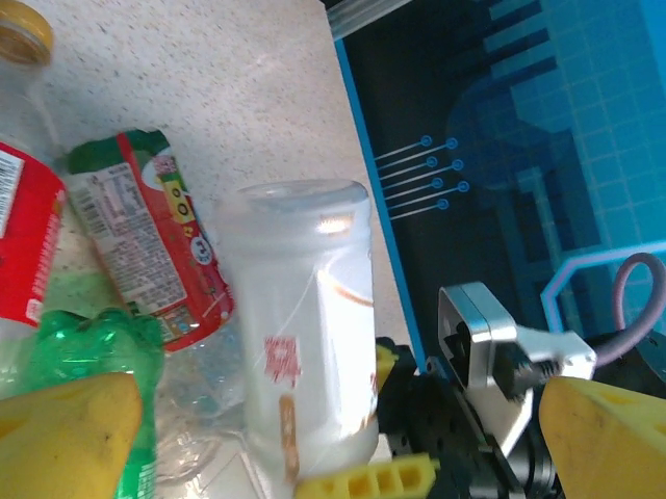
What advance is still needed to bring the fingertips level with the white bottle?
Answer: 6.6 centimeters
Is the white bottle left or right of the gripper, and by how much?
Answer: 1.5 centimeters left
